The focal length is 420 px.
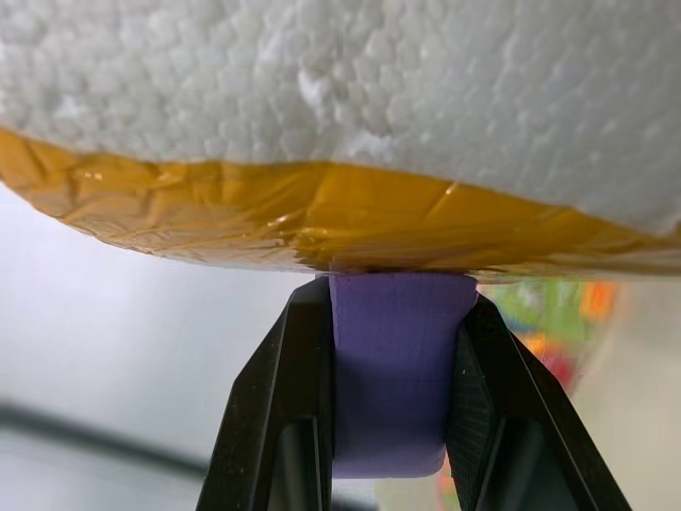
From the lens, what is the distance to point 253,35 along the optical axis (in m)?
0.037

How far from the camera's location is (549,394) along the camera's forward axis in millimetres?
63

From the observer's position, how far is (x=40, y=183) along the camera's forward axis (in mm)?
50

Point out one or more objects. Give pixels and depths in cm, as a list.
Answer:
- taped box [351, 84]: 4.0 cm

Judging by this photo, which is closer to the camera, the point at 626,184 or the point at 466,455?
the point at 626,184

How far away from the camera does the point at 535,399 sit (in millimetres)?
62

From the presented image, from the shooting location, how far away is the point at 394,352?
0.073 metres

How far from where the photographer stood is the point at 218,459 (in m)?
0.056

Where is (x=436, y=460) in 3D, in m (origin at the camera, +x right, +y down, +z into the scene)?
(0.019, 0.039, 0.081)

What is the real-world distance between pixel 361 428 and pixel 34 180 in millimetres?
63

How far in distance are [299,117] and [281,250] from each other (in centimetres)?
2.4

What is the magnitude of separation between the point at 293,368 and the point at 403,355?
0.020 m

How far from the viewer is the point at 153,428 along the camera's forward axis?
0.765 metres

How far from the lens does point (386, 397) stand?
75mm

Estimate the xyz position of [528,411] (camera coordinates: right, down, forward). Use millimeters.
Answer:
(27, 22, 61)

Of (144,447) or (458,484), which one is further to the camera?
(144,447)

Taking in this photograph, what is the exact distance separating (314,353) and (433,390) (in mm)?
25

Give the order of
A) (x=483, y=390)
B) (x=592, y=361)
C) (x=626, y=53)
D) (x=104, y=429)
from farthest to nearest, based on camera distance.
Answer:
1. (x=104, y=429)
2. (x=592, y=361)
3. (x=483, y=390)
4. (x=626, y=53)
